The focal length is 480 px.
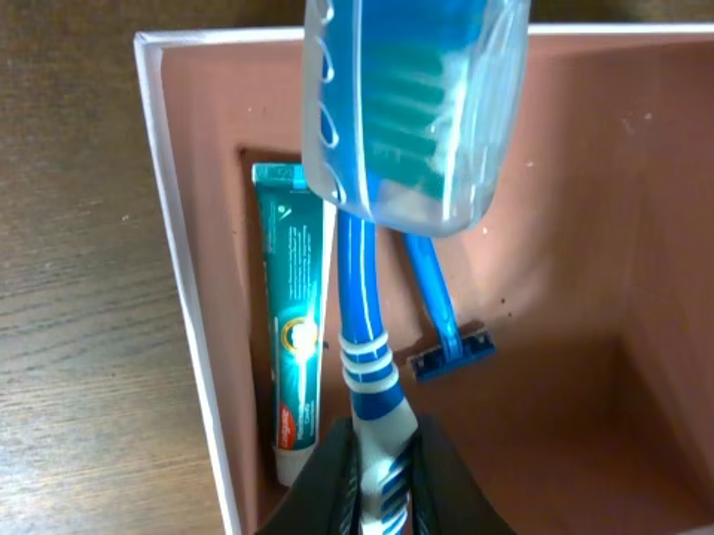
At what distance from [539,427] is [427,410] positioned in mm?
67

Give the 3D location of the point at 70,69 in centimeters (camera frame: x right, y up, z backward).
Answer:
(-10.0, 7.0, -17.5)

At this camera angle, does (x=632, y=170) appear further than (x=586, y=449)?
No

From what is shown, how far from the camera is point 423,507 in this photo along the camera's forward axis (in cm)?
7.0

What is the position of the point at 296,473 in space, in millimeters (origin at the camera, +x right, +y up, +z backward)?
(-28, -97, -228)

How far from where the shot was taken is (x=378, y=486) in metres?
0.081

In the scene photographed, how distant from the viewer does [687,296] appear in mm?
195

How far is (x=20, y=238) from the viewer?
0.193 metres

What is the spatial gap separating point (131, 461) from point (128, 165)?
13.8 cm

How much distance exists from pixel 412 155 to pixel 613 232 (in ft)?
0.638

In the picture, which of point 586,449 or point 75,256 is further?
point 586,449

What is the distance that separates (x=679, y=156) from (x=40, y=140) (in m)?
0.250

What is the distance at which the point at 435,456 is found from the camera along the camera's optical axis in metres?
0.073

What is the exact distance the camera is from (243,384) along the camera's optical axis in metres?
0.196

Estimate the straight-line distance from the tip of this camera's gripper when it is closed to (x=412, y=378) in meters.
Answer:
0.146

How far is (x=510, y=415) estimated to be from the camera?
25.5 cm

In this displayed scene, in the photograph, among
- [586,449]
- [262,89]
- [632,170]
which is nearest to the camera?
[262,89]

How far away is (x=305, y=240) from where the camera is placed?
7.79 inches

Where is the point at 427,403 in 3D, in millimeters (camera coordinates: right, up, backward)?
(36, -69, -244)

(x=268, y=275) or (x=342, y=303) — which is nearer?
(x=342, y=303)

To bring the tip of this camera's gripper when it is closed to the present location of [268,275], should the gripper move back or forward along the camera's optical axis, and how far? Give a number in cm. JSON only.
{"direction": "forward", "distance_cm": 10.9}

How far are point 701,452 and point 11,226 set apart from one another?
0.294 m

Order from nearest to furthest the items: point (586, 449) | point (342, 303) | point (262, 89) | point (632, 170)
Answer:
point (342, 303) → point (262, 89) → point (632, 170) → point (586, 449)

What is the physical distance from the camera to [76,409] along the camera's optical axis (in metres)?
0.220

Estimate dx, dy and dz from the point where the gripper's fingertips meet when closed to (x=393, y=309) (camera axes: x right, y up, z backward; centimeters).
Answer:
(1.2, 1.4, -12.9)

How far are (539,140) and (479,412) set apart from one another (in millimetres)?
141

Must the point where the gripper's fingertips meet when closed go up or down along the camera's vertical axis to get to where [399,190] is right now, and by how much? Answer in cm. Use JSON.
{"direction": "up", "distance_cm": 4.5}
